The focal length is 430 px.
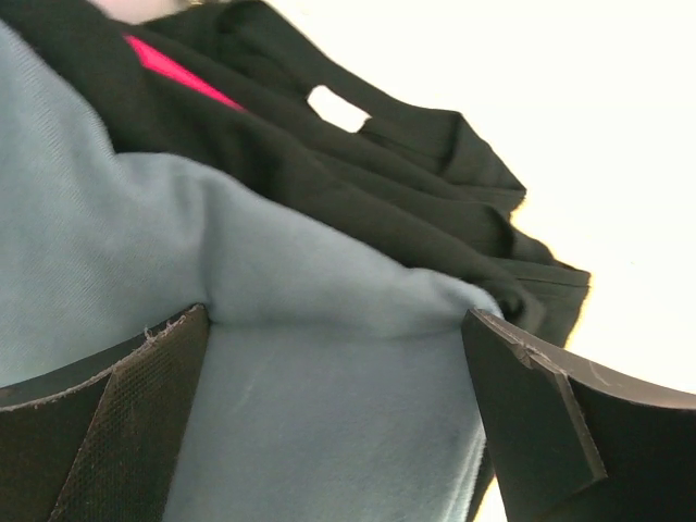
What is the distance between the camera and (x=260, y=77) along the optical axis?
0.637ft

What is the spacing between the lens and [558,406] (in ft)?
0.283

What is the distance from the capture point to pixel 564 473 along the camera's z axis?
84mm

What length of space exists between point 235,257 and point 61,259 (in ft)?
0.157

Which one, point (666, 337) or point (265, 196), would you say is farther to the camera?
point (666, 337)

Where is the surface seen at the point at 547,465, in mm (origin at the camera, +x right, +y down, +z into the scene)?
(43, 44, 91)

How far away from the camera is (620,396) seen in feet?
0.232

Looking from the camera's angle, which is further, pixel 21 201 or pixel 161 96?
pixel 161 96

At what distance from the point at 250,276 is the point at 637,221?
260mm

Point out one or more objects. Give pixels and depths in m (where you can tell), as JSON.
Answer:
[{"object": "pink strip", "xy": [179, 76]}, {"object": "blue-grey t-shirt", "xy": [317, 425], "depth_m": 0.137}, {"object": "black t-shirt", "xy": [370, 175], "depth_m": 0.175}]

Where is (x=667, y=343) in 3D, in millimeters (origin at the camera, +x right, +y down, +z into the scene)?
(212, 53, 281)

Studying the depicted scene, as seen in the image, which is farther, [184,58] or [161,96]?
[184,58]

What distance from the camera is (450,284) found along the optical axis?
14.2cm

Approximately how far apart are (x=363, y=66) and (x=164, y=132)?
0.130m

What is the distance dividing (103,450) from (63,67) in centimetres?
10.9

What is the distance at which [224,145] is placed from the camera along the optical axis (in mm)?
144

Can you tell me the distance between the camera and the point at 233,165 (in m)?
0.145

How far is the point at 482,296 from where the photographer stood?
143mm
